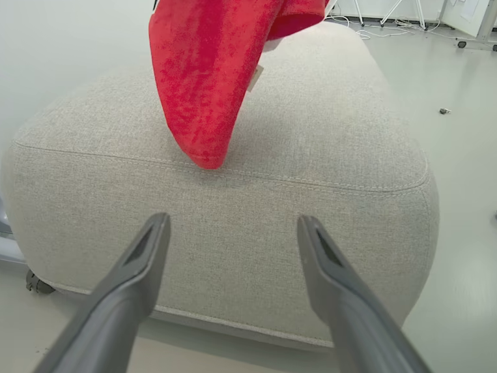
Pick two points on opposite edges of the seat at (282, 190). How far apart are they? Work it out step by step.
Actual size ≈ 52.1 cm
Opposite edges: (10, 221), (433, 173)
Apparent size = sqrt((433 - 10)^2 + (221 - 173)^2) = 426 px
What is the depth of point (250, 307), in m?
0.39
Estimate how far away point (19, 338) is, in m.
0.53
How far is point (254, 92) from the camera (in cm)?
41.9
